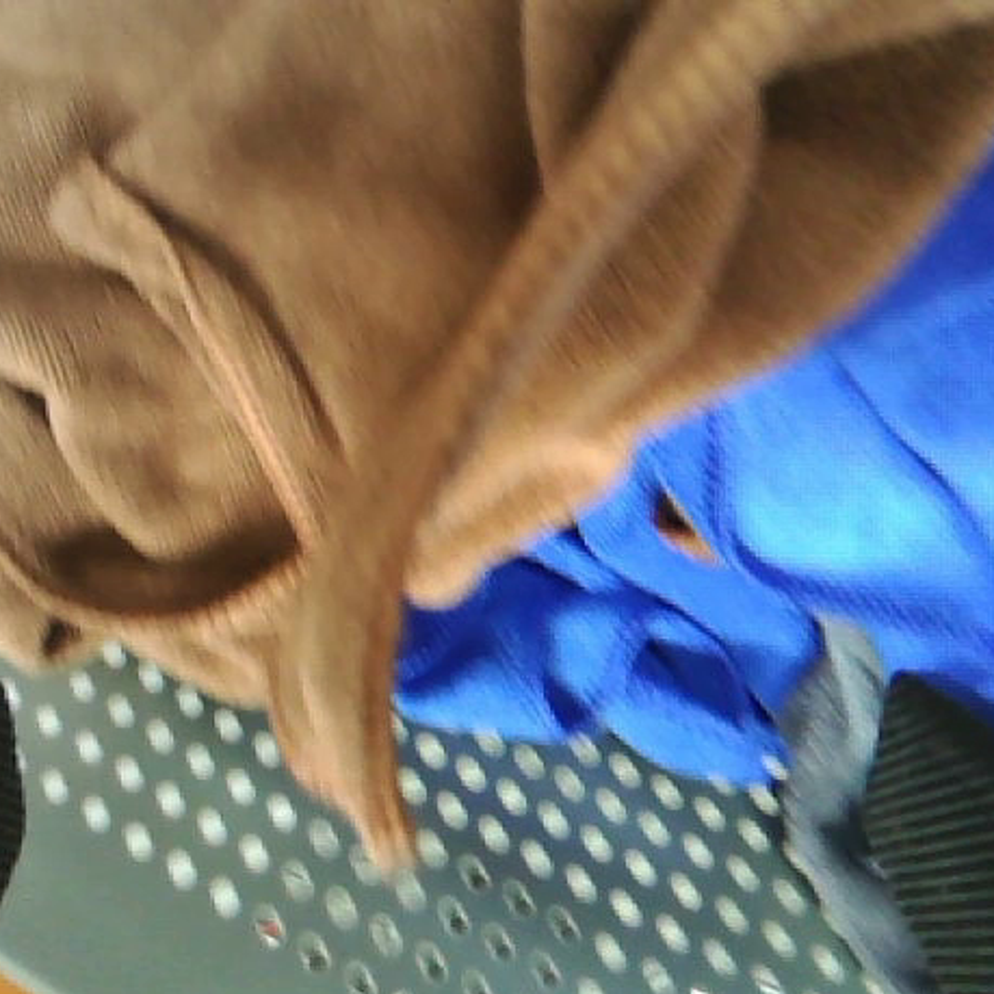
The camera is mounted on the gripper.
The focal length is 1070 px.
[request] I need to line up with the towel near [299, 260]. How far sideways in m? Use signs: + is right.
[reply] -0.023
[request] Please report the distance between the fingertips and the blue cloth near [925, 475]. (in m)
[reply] 0.098
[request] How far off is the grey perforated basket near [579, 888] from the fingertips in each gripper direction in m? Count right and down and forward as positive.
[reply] (0.030, 0.093, 0.082)
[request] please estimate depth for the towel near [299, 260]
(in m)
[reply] 0.177
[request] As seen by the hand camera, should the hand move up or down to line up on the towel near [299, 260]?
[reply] up
